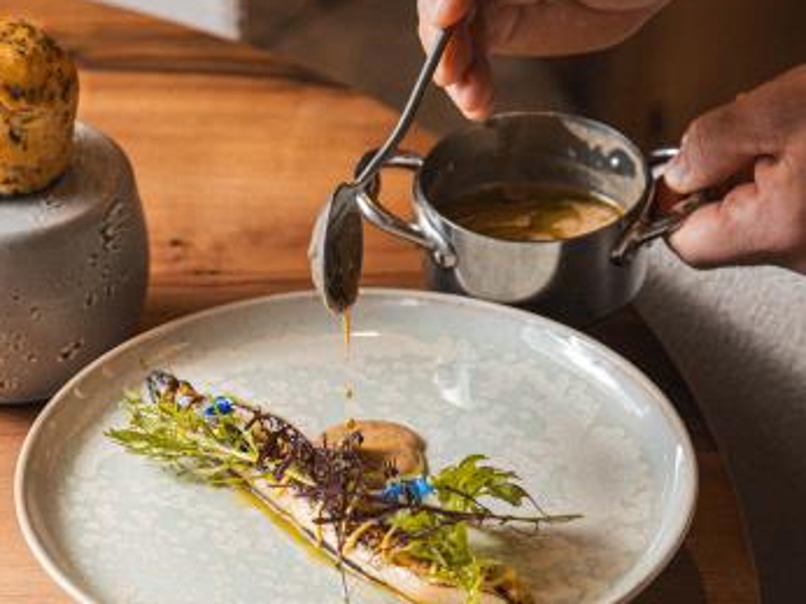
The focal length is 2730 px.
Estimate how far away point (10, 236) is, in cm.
111.3
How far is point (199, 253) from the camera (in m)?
1.251
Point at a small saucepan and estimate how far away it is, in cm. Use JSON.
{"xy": [529, 164], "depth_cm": 121.4}
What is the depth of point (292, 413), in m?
1.124
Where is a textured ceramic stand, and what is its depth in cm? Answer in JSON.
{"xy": [12, 274], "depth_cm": 111.9}
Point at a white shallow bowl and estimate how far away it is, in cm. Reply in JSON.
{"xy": [283, 584], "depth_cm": 103.4}
